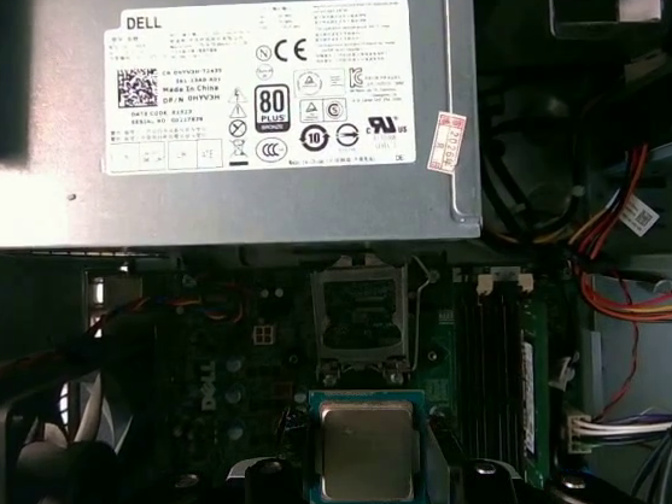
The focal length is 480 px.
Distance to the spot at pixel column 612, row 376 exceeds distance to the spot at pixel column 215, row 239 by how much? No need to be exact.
~14 cm
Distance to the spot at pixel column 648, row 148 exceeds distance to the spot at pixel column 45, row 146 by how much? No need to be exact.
~10 cm
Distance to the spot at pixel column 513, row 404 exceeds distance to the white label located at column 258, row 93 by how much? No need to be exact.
~13 cm
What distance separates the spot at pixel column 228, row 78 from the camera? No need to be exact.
~12 cm
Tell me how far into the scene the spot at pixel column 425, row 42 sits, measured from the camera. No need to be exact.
~12 cm
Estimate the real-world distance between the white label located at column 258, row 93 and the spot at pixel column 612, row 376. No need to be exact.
~25 cm
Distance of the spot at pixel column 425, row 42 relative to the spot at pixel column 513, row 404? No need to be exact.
~20 cm
